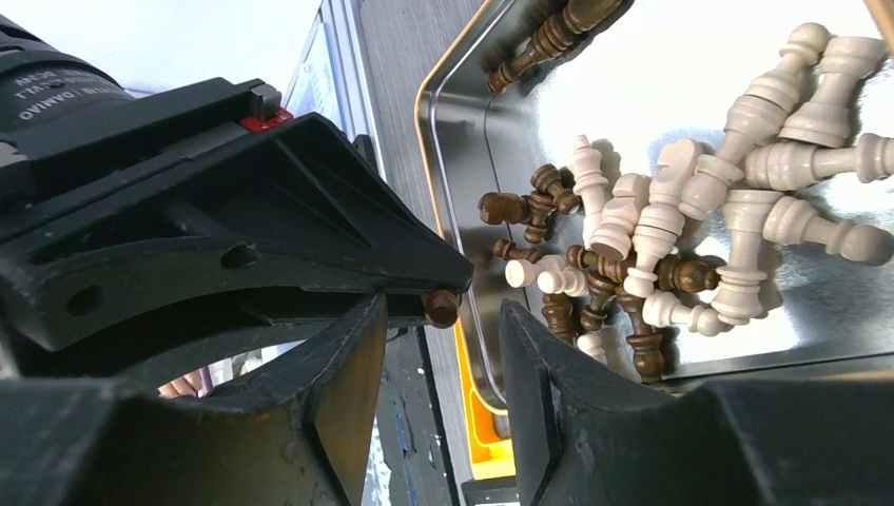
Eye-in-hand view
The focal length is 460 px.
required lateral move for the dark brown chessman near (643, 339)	Right
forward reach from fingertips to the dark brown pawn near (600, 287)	3.8 cm
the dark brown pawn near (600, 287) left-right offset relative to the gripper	Right 7.2 cm
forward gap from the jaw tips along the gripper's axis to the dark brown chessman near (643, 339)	1.2 cm
